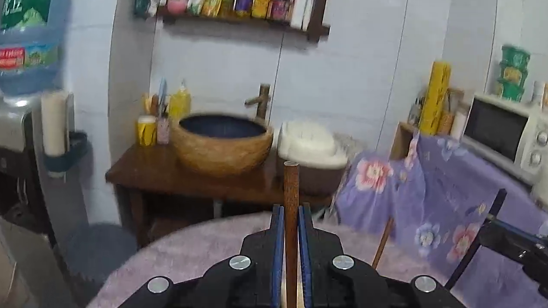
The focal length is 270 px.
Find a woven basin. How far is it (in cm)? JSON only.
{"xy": [212, 143], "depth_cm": 79.6}
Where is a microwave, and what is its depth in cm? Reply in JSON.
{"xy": [510, 133], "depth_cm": 73.4}
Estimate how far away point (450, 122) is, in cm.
110.2
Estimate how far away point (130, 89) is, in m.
0.884
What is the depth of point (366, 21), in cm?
115.2
